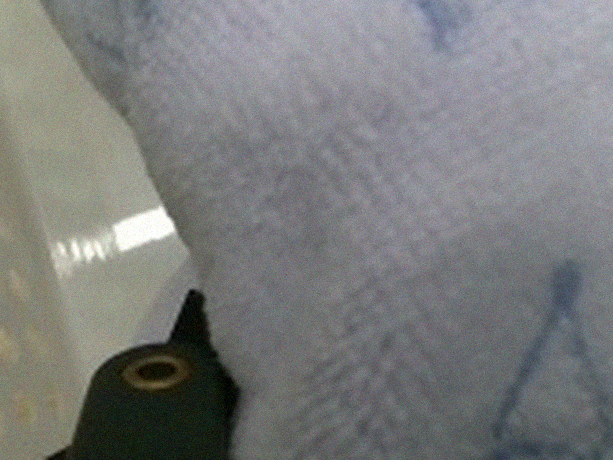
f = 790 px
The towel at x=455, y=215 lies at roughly 6.2 centimeters from the camera.
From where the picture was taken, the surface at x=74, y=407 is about 20.7 centimeters away.
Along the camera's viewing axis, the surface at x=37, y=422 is 18.3 centimeters out.
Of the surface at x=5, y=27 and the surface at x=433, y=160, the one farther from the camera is the surface at x=5, y=27.
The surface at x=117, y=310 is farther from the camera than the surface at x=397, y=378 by 15.3 centimeters.
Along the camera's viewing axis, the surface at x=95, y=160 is 22.1 centimeters out.
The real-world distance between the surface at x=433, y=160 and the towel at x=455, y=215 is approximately 0.5 centimeters.
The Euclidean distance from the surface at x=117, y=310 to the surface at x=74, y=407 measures 2.8 centimeters.
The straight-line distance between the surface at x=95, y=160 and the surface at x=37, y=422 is 7.3 centimeters.
